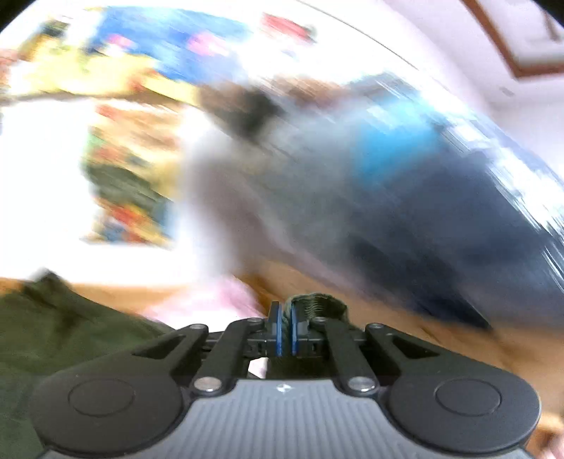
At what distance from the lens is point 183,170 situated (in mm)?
612

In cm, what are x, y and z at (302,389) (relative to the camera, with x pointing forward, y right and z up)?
(5.4, 0.4, -3.4)

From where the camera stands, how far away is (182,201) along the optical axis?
0.620m

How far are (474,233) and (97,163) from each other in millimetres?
731

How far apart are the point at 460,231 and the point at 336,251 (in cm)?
15.7

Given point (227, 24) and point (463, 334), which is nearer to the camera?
point (463, 334)

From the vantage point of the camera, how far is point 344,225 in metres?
0.291

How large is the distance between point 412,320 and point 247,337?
24.3 cm

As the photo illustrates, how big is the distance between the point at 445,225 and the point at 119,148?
2.243 ft

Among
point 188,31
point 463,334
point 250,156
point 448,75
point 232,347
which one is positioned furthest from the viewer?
point 448,75

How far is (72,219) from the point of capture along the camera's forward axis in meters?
0.491

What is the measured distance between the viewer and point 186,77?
572mm

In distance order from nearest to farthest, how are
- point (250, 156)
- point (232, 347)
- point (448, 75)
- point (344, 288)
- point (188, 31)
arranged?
point (232, 347) < point (344, 288) < point (250, 156) < point (188, 31) < point (448, 75)

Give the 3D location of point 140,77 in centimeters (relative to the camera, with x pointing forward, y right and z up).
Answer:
(52.0, -38.6, 44.2)

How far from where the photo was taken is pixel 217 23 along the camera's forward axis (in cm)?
58.3

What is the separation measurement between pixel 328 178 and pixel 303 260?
5.37 inches

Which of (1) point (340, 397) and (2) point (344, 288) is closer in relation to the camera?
(1) point (340, 397)

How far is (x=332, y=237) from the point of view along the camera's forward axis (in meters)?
0.311

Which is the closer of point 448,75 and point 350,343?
point 350,343

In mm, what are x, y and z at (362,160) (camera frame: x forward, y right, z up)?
(270, 85, 91)

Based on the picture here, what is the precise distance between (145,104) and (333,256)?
24.16 inches

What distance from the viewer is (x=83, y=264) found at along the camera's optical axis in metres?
0.511

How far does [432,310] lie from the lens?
0.215m
